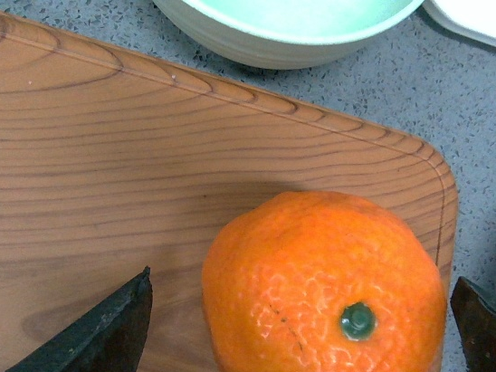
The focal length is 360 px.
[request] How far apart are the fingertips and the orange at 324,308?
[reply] Measured at the fingertips, my distance to the orange at 324,308 is 19 mm.
